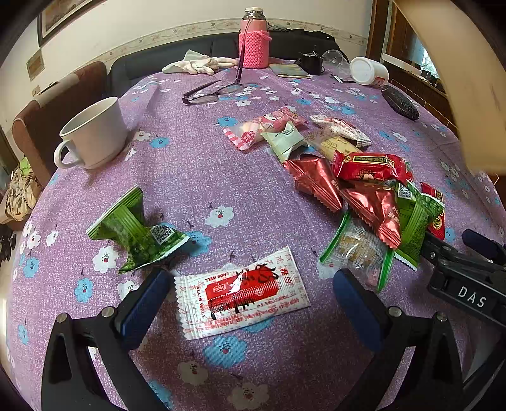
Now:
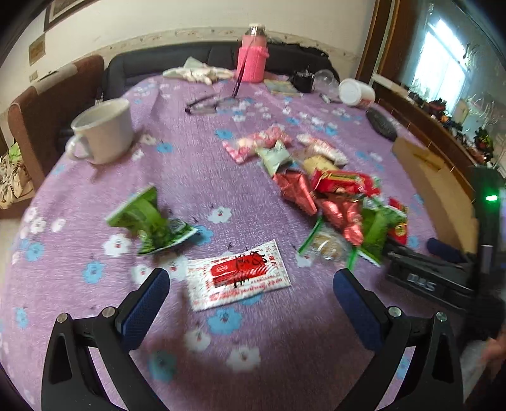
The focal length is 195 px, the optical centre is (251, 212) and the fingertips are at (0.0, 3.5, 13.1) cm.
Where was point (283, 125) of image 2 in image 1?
[294, 106]
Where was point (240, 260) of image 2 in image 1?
[243, 278]
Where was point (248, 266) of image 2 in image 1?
[253, 285]
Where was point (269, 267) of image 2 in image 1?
[282, 284]
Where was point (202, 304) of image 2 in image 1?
[196, 332]
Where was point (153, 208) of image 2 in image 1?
[132, 215]
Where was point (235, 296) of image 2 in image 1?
[237, 323]
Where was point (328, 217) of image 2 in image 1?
[356, 212]
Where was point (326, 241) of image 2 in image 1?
[355, 244]
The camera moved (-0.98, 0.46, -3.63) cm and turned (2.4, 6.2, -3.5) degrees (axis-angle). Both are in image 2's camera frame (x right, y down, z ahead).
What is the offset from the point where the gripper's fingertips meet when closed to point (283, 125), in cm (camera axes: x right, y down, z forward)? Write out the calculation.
Same point in image 1: (294, 106)
Lens distortion: too large to triangulate
Depth ≈ 29.4 cm
Right of the camera ≈ 5.3 cm
Down from the camera ≈ -14.3 cm
From the fingertips = (right, down, depth) - fingertips = (5.3, -14.3, 29.4) - (0.0, 3.5, 13.1) = (5.3, -17.8, 16.3) cm
Would the fingertips close on that exact spot? no
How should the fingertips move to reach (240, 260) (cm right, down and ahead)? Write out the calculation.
Same point in image 1: (243, 278)
Lens distortion: small
Corrected for the turn = (243, 278) rotated by (-2.4, -6.2, 3.5) degrees = (217, 287)
Shift in y = 287 - 260 = 27 px
Pixels from centre = 287 - 212 = 75 px
Depth = (focal length · move down - pixels from centre · move ahead) / shift = (195 · 0.46 - 75 · (-3.63)) / 27 = (89.7 - (-272.25)) / 27 = 361.95 / 27 = 13.4 cm
Right of the camera = (x - centre x) · depth / focal length = (240 - 251) · 13.4 / 195 = -0.8 cm
Down from the camera = (y - centre y) · depth / focal length = (260 - 212) · 13.4 / 195 = 3.3 cm
From the fingertips = (right, down, depth) - fingertips = (-0.8, 3.3, 13.4) - (0.0, 3.5, 13.1) = (-0.8, -0.2, 0.3) cm
Would the fingertips close on that exact spot? yes
